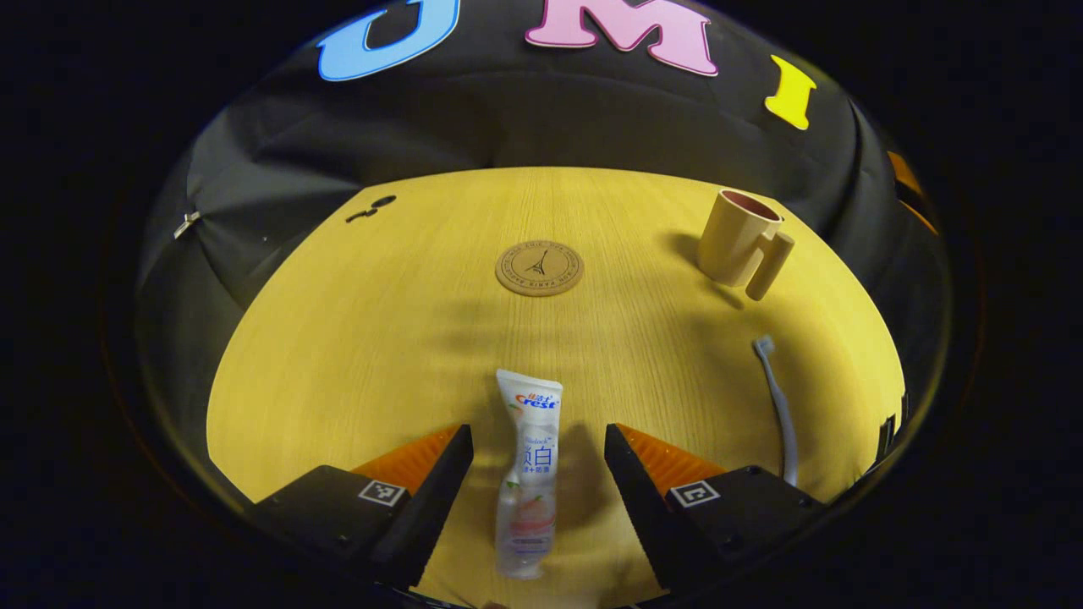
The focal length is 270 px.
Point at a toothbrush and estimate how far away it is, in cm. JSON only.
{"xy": [761, 345], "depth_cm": 20.2}
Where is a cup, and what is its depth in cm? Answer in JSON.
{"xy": [742, 250], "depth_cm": 22.3}
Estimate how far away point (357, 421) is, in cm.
15.9
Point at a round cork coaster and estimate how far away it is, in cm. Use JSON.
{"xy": [539, 265], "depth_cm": 27.8}
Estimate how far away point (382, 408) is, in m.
0.17
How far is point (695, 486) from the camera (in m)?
0.07
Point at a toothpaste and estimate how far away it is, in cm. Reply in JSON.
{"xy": [531, 394], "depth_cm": 15.2}
